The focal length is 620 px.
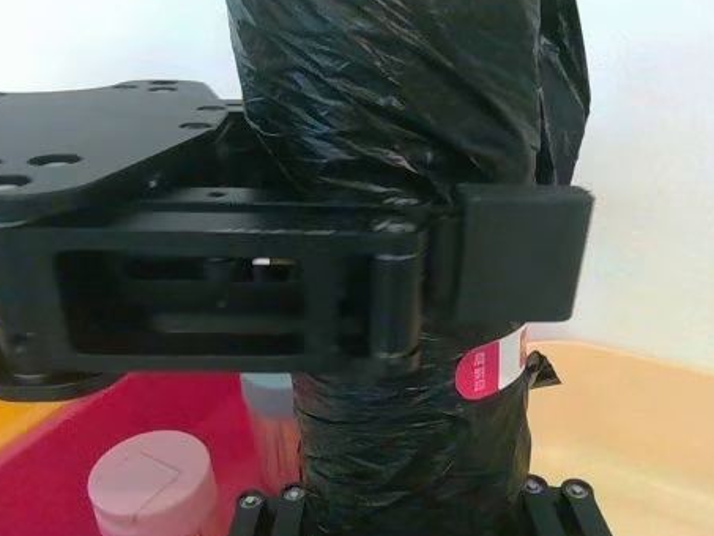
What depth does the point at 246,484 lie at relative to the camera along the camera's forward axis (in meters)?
0.348

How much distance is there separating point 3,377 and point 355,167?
5.3cm

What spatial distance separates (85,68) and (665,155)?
15.60 inches

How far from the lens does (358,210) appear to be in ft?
0.284

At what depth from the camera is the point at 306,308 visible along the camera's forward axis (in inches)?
3.26

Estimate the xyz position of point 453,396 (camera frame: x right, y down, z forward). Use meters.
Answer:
(0.017, 0.023, 0.107)

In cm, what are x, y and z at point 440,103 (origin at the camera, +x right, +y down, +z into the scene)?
(1.2, -2.4, 9.0)

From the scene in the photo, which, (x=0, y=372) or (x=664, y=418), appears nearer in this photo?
(x=0, y=372)

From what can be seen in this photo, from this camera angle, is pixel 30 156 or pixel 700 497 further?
pixel 700 497

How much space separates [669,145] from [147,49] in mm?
332

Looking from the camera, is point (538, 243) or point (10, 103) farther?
point (10, 103)

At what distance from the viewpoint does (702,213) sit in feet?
0.952

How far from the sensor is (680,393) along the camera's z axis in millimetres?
318

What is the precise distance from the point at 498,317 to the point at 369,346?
2.1 centimetres

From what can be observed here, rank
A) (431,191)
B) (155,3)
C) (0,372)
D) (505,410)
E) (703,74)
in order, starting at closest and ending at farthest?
(0,372) < (431,191) < (505,410) < (703,74) < (155,3)

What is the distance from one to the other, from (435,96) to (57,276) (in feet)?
0.180

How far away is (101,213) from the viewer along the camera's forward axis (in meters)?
0.070

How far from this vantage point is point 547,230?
0.281ft

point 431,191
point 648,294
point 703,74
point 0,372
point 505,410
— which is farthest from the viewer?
point 648,294

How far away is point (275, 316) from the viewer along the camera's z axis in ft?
0.282

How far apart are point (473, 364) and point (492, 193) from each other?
3.3 cm

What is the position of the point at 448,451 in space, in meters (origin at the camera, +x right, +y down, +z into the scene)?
(0.017, 0.034, 0.112)

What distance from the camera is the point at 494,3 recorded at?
88 mm
